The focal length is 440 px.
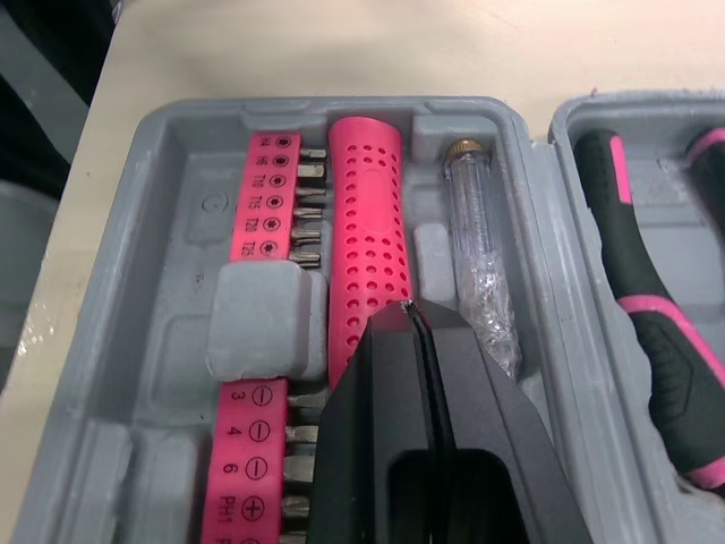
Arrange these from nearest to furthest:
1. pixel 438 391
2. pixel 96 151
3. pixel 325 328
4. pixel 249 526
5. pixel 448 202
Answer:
1. pixel 438 391
2. pixel 249 526
3. pixel 325 328
4. pixel 448 202
5. pixel 96 151

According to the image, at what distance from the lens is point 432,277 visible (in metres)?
0.122

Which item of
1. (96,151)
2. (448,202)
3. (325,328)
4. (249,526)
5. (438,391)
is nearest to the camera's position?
(438,391)

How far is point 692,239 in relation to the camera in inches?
5.04

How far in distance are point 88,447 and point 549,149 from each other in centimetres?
14.6

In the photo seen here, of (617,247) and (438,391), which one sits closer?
(438,391)

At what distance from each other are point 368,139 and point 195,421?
0.304 ft

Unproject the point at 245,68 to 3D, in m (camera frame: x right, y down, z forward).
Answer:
(-0.048, -0.083, 0.180)

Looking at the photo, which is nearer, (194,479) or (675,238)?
(194,479)

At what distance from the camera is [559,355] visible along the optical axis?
0.103 metres

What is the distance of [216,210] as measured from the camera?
14.1 centimetres

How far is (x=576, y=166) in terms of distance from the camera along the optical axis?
0.139 metres

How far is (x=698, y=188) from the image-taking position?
5.40 inches

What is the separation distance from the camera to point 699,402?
9.9 centimetres

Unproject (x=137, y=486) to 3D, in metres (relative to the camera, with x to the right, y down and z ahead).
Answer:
(-0.051, 0.048, 0.099)

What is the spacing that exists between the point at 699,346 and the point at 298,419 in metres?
0.097

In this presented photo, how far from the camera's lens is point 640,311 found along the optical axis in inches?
4.36

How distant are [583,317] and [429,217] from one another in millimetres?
51

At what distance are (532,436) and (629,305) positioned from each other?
2.77 inches

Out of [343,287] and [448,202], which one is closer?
[343,287]

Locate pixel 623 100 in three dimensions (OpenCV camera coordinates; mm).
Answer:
(84, -55, 142)

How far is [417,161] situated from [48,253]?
0.402 feet

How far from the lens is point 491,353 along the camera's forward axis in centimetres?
10.8
